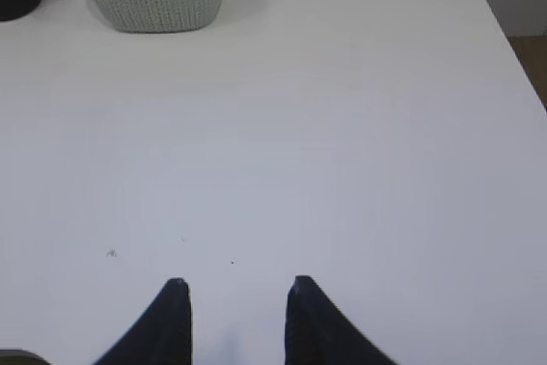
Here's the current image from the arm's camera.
- the basket at (152, 3) L/R of the fingertips: left
- the basket at (152, 3) forward distance from tips along the approach axis: 423 mm
